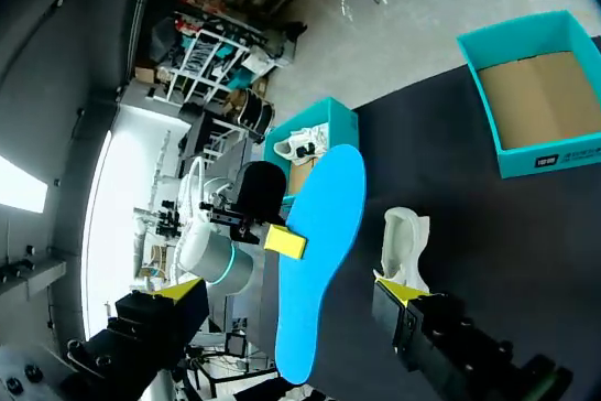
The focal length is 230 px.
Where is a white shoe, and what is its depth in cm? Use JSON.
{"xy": [307, 142], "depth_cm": 78.3}
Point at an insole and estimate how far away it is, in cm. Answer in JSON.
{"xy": [329, 205], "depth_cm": 20.9}
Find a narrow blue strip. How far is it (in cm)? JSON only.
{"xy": [228, 268], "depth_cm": 40.8}
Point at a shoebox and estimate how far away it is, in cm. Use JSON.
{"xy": [329, 109], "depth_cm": 63.6}
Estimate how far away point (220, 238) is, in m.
0.416
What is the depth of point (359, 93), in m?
1.809
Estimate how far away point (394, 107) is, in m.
0.608
